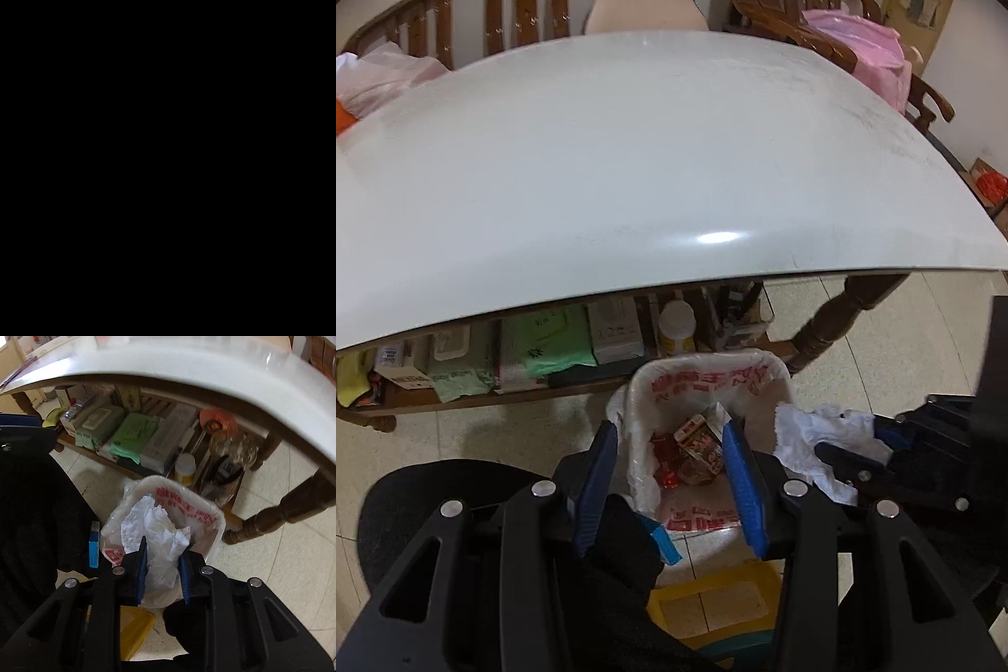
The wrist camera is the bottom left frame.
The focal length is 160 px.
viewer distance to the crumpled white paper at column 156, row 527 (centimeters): 11.2
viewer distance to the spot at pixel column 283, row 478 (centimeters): 61.8
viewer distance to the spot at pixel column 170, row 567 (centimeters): 9.1
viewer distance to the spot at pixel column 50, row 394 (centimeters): 87.4
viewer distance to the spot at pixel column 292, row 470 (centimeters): 63.6
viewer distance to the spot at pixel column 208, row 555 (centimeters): 29.4
